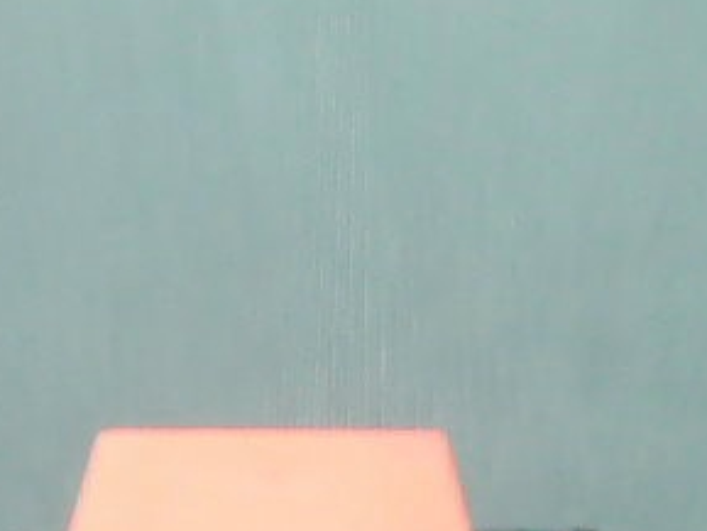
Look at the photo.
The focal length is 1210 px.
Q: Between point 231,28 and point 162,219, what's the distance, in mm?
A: It's about 138 mm.
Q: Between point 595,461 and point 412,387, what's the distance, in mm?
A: It's about 57 mm.
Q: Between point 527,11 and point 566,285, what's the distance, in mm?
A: It's about 180 mm.
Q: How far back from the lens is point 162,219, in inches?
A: Estimated at 17.0 in.
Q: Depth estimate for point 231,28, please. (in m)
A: The depth is 0.535 m.
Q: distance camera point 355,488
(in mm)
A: It's about 106 mm away.
